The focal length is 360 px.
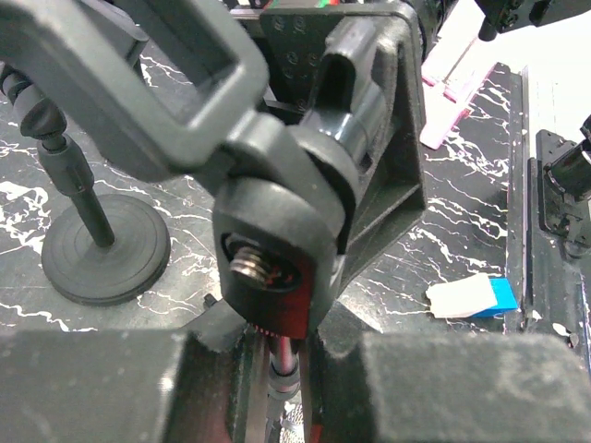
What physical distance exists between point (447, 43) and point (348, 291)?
320 millimetres

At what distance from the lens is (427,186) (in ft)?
1.520

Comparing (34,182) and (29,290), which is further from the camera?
(34,182)

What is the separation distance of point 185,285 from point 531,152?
534mm

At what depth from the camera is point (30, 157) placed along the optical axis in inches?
14.60

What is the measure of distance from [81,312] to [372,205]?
27.7cm

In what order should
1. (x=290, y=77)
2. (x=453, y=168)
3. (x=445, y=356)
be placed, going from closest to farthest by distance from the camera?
(x=445, y=356)
(x=290, y=77)
(x=453, y=168)

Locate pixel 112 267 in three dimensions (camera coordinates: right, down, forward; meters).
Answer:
(-0.155, 0.038, 0.317)

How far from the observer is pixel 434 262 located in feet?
1.344

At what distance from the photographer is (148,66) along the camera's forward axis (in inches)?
18.34

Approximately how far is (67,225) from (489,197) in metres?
0.495

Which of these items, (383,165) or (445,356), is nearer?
(445,356)

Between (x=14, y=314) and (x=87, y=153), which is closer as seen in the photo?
(x=14, y=314)

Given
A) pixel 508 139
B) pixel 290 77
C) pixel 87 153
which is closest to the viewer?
pixel 290 77

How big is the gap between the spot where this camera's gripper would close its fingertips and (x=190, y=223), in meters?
0.243

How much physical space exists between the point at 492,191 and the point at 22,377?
1.792 feet

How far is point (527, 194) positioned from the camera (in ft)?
1.635

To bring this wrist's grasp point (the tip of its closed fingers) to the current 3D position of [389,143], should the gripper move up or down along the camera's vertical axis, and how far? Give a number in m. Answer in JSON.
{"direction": "up", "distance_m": 0.051}

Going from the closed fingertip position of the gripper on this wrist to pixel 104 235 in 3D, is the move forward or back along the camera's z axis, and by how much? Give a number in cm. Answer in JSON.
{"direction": "forward", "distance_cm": 15.8}

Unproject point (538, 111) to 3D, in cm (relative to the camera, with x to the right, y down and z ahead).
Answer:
(42.1, -19.1, 60.1)

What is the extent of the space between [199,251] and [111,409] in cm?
33.7

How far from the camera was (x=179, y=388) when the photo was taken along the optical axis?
3.5 cm

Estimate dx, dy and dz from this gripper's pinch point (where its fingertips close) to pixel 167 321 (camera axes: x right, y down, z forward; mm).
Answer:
(-106, 68, 171)

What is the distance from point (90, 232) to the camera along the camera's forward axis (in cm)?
29.7

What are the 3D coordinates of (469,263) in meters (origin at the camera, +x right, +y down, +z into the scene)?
(0.211, 0.045, 0.419)

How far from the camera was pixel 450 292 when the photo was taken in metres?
0.368

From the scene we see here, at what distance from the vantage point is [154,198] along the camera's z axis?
377 millimetres
